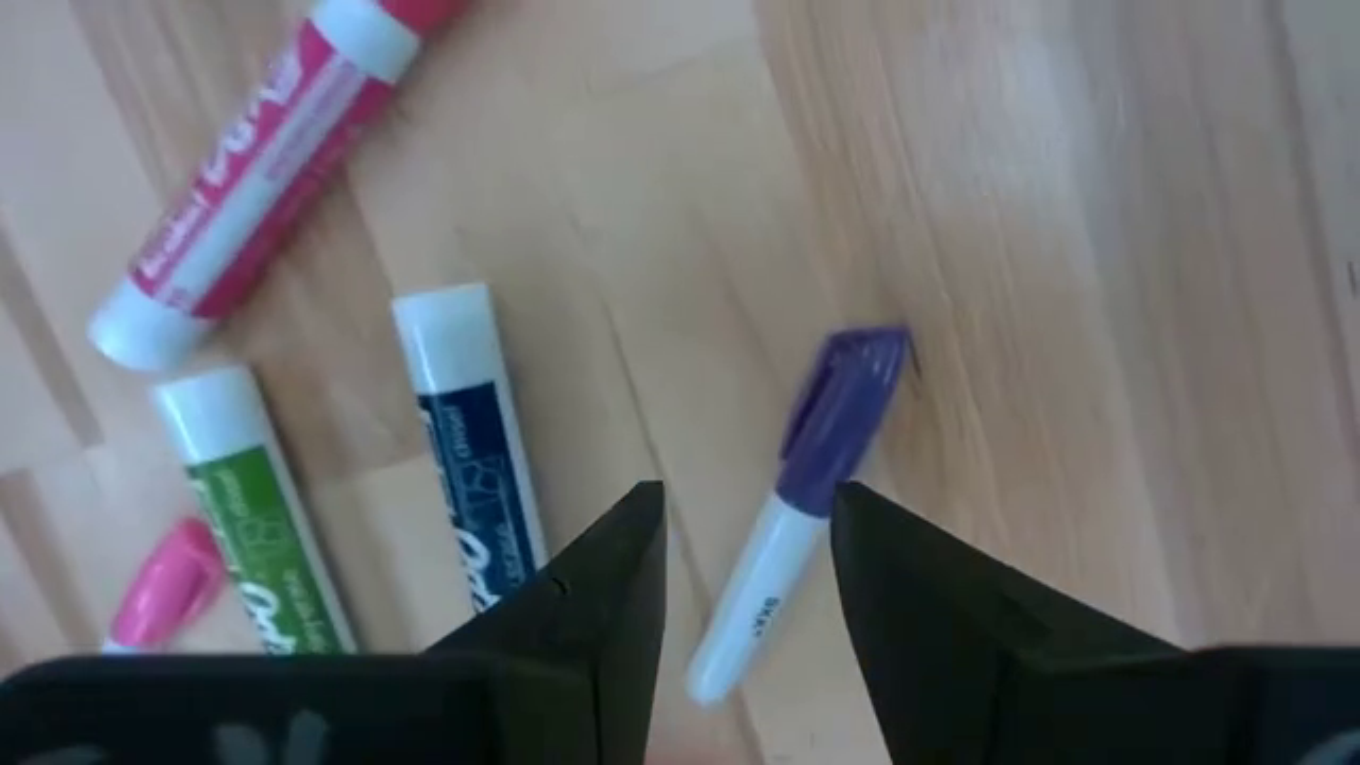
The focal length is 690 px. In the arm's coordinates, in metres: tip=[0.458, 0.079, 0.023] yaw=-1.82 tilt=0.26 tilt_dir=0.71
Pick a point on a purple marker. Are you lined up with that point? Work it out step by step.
Purple marker: at (791, 504)
Where the gripper would land: (766, 449)
Offset right in the image: about 0.005 m
Offset up in the image: about -0.008 m
Image right, in the arm's axes = (cos(yaw), sin(yaw)) = (cos(-1.82), sin(-1.82)) = (-0.247, -0.969)
Image up, in the arm's axes = (-sin(yaw), cos(yaw)) = (0.969, -0.247)
Move = offset right * image right + offset up * image up = 0.005 * (-0.247, -0.969) + (-0.008) * (0.969, -0.247) = (-0.009, -0.003) m
New position = tip + move = (0.458, 0.079) + (-0.009, -0.003) = (0.449, 0.076) m
Distance to move = sqrt((-0.009)^2 + (-0.003)^2) = 0.009 m
Lined up (within 0.02 m)? 0.009 < 0.02, so yes
